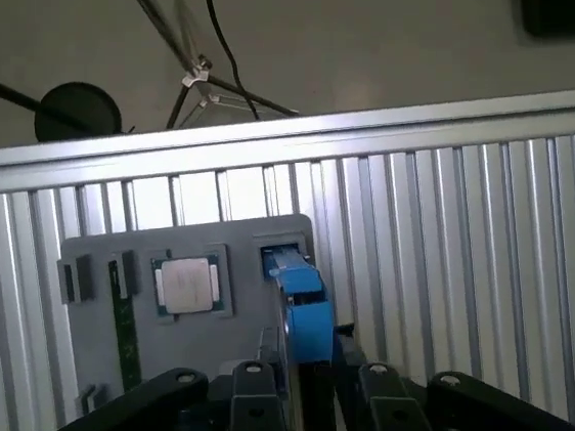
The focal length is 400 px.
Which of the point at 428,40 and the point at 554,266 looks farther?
the point at 428,40

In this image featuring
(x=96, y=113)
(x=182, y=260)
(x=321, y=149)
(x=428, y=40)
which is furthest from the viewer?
(x=428, y=40)

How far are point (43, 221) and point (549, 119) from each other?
17.14 inches

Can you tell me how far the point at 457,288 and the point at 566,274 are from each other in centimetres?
9.5

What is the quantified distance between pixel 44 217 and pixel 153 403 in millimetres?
299

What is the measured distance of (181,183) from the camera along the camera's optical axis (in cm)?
33.0

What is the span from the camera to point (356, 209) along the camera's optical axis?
33.8cm

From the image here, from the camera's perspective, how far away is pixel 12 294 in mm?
325

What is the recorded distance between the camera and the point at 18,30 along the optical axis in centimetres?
109.9

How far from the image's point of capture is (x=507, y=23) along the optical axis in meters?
1.180

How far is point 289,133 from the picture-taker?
1.089ft

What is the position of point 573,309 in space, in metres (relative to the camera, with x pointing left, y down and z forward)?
(-0.244, 0.080, 0.347)

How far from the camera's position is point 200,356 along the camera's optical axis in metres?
0.326

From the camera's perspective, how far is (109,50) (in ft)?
3.652

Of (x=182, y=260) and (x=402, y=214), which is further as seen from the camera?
(x=402, y=214)

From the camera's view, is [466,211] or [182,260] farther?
[466,211]

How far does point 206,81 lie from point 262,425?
0.797 metres

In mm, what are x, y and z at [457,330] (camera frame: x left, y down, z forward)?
(-144, 97, 343)

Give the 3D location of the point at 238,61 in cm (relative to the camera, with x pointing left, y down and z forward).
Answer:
(13.9, -43.7, 113.4)

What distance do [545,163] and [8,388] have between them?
0.492 meters

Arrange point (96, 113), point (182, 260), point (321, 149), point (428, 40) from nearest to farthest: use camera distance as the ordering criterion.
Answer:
point (182, 260) < point (321, 149) < point (96, 113) < point (428, 40)

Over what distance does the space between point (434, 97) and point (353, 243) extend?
3.228 ft

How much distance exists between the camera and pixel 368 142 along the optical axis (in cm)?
33.6
